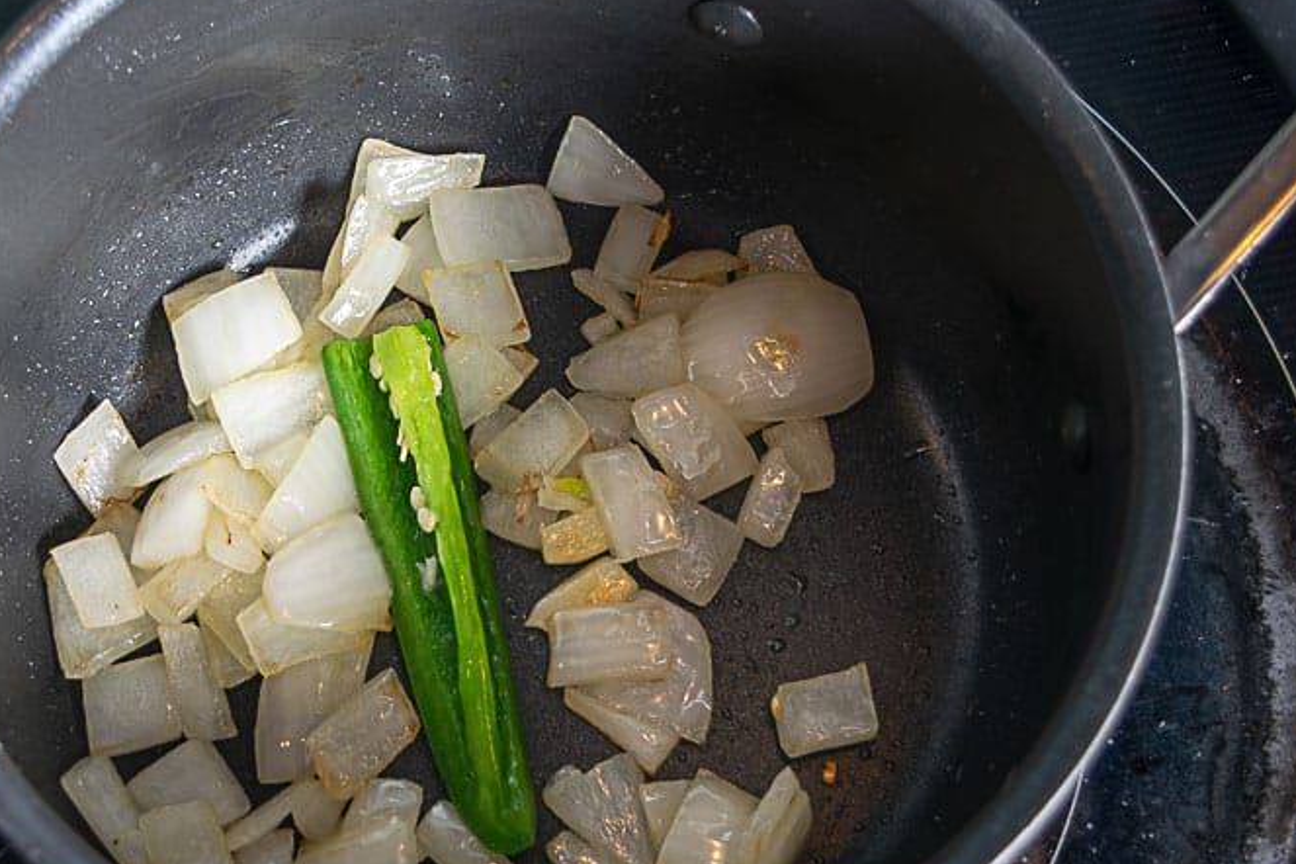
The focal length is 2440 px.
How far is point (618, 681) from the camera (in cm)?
44.1
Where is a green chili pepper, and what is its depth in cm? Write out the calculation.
Location: (436, 567)
Edges: (378, 333), (507, 849)
Size in pixels = sqrt((507 - 378)**2 + (849 - 333)**2) = 532 px
Actual size ~ 9.6 cm
Depth = focal length * actual size / size in pixels = 2440 * 9.6 / 532 = 44.0 cm
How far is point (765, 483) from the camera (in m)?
0.455
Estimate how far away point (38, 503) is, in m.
0.448
